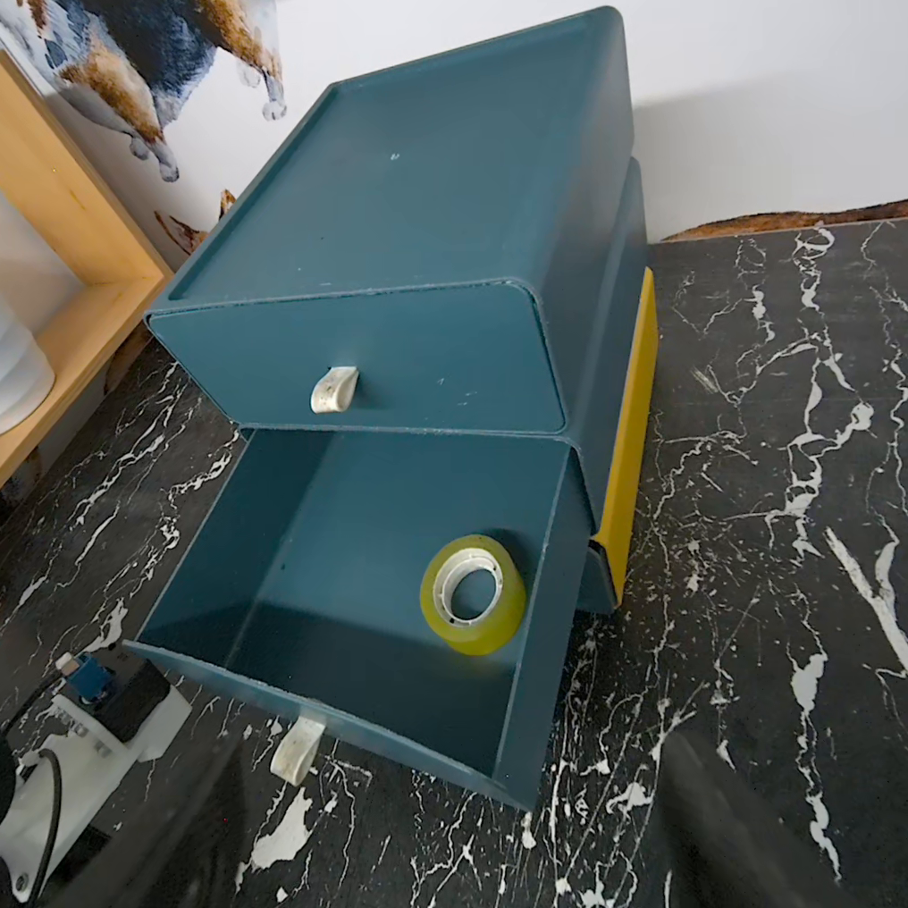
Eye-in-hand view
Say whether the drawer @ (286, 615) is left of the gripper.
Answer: yes
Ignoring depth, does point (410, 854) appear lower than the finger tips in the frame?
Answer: yes
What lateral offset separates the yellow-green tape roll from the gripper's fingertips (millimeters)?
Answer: right: 6 mm
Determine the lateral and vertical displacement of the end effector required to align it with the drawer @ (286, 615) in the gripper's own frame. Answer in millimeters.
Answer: left: 94 mm, then down: 146 mm
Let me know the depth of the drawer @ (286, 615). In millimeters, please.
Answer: 329 mm
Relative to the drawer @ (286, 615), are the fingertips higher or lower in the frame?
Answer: lower
